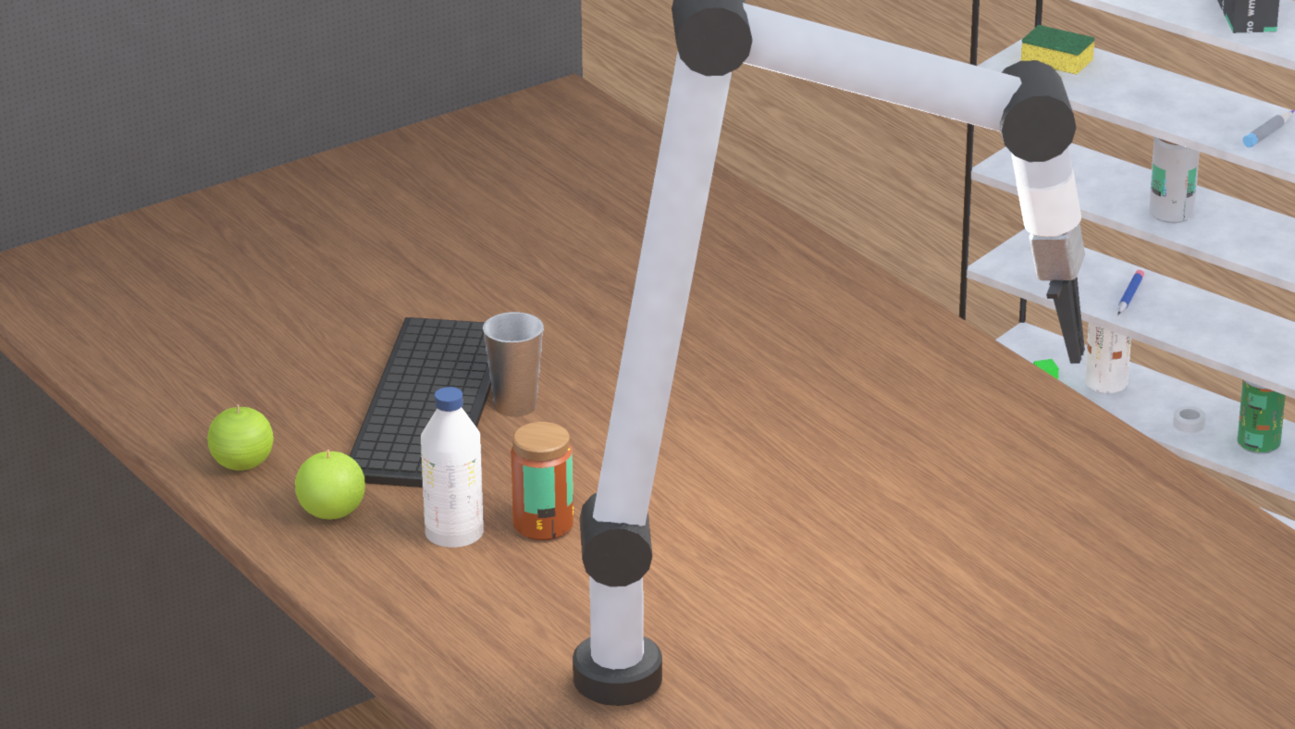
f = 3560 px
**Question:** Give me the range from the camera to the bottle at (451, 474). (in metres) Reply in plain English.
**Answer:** That's 3.87 m.

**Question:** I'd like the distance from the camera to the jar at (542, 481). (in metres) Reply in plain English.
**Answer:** It's 3.88 m away.

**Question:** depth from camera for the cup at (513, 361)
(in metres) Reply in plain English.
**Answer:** That's 4.11 m.

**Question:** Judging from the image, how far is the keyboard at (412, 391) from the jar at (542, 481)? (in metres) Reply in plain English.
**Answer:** Best guess: 0.35 m.

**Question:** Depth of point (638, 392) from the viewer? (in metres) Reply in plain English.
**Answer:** Maybe 3.49 m.

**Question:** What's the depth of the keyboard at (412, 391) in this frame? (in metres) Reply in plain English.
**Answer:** It's roughly 4.18 m from the lens.

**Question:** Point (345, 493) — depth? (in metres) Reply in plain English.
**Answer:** 3.93 m from the camera.

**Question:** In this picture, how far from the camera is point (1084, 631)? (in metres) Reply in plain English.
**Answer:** Somewhere near 3.77 m.

